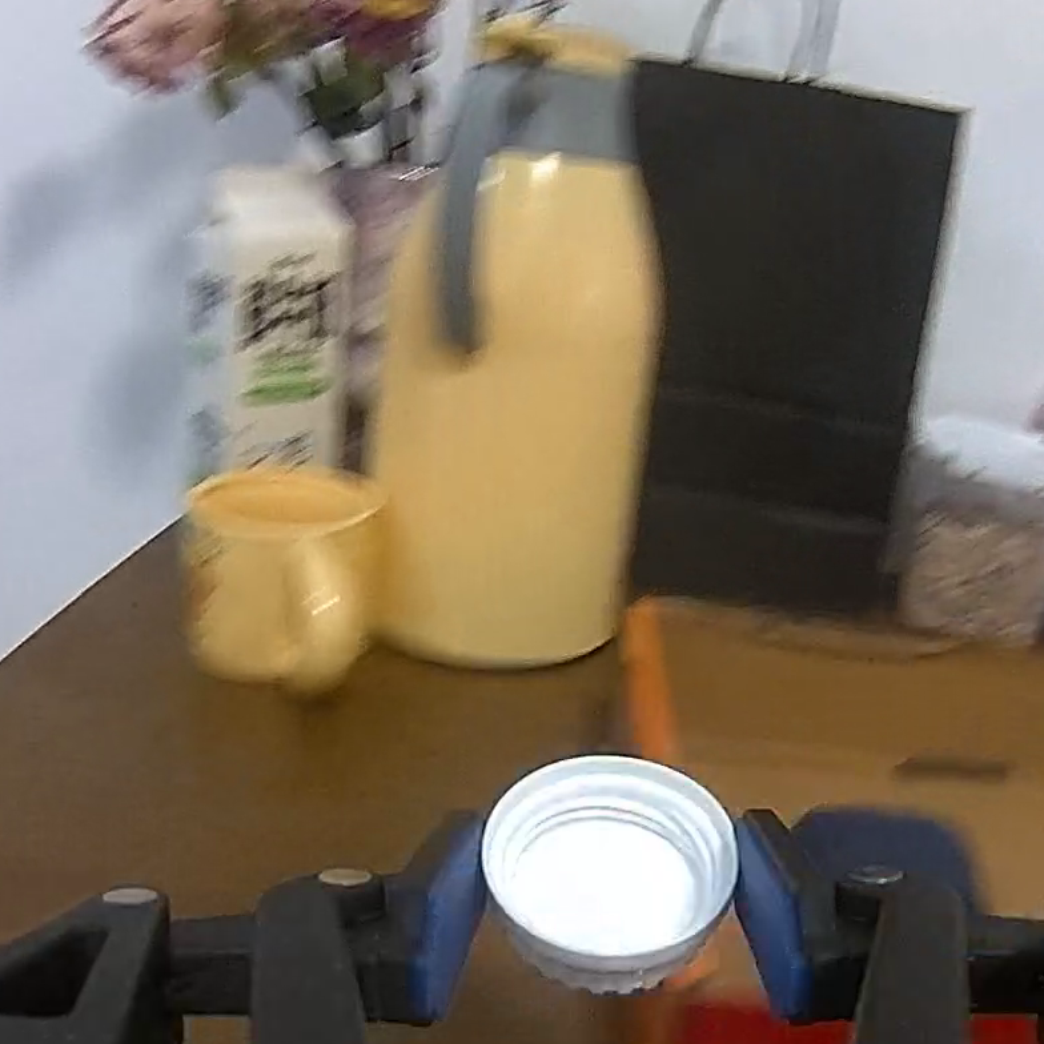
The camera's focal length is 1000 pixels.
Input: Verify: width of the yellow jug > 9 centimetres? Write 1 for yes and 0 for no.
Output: 1
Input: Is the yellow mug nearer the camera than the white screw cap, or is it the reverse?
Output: white screw cap
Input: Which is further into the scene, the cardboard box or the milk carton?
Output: milk carton
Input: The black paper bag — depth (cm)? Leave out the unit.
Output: 57.2
